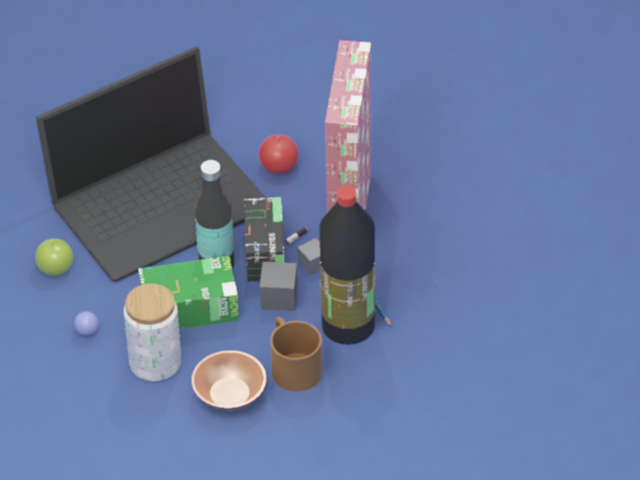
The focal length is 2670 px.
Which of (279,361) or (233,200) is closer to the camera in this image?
(279,361)

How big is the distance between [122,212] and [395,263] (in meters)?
0.48

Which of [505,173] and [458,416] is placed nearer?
[458,416]

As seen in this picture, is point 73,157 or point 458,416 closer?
point 458,416

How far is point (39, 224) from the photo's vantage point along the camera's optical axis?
4554 mm

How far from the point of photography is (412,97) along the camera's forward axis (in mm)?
4752

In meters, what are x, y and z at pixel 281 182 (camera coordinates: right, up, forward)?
(-0.066, 0.099, 4.613)

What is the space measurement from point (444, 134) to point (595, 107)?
276mm

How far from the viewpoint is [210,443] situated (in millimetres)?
4221

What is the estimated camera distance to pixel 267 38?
15.957 feet

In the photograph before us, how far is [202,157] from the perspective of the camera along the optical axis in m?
4.64

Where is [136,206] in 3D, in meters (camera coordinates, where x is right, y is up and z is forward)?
(-0.313, 0.057, 4.561)

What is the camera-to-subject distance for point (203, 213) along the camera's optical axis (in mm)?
4363

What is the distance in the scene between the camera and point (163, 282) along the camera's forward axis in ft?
14.33

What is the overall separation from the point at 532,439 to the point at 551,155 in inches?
24.99

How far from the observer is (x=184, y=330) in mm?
4384

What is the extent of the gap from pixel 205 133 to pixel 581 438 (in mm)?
912
